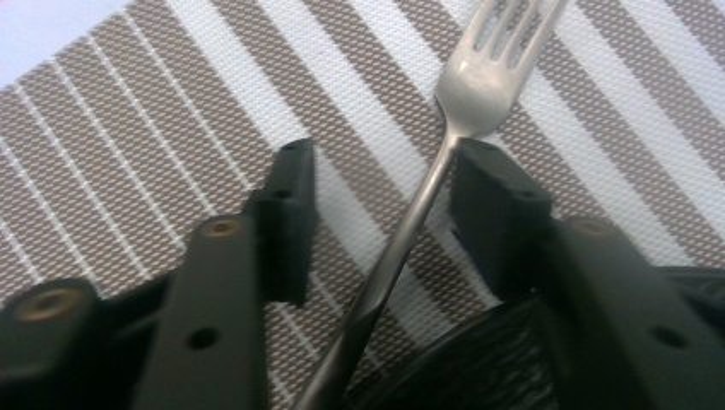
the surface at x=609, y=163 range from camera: 4.2 inches
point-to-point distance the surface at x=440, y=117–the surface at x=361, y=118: 0.9 inches
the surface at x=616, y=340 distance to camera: 1.9 inches
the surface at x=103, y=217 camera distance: 4.0 inches
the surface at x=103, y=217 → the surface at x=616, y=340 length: 4.7 inches
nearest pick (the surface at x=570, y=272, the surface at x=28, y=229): the surface at x=570, y=272
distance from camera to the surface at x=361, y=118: 4.2 inches
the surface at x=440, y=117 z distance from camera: 4.2 inches
